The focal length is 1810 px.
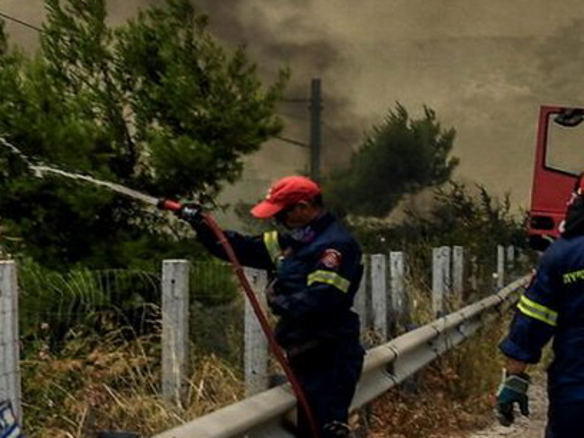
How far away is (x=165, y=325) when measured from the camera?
7817 millimetres

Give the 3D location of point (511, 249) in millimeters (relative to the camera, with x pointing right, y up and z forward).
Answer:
(3437, -478, 28143)

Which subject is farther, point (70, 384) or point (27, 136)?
point (27, 136)

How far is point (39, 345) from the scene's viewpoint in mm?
9112

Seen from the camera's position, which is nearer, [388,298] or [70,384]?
[70,384]

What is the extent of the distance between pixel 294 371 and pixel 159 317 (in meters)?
2.50

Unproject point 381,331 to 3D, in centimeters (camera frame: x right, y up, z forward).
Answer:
(60, -75, 1209)

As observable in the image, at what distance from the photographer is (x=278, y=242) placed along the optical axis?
8.08 meters

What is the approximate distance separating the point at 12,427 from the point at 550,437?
5.78m

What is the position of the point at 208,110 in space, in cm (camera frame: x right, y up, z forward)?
(-124, 160, 2716)

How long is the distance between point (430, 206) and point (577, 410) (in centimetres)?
2209

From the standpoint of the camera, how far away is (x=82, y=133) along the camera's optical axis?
1014 inches

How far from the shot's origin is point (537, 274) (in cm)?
723

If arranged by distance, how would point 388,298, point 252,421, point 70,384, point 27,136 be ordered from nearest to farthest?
point 252,421, point 70,384, point 388,298, point 27,136

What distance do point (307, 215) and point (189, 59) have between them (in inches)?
776

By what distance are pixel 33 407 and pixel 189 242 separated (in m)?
17.6

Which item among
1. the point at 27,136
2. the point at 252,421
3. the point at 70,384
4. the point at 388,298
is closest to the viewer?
the point at 252,421

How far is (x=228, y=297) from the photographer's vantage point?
2069cm

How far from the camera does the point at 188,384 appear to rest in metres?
8.02

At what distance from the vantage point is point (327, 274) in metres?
7.59

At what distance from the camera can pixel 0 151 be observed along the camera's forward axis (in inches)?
1010

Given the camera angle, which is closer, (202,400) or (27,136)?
(202,400)

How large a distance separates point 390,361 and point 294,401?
7.90 feet
